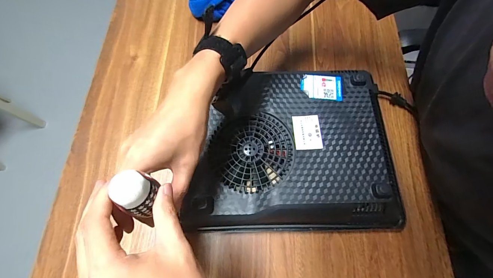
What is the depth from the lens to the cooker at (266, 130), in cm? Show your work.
Edge pixels: (180, 212), (405, 212)
True size across the view ≈ 35.1 cm
Size in pixels = 405 - 180 = 225 px
Focal length ≈ 260 px
Distance = focal length × true size / size in pixels = 260 × 35.1 / 225 = 40.6 cm
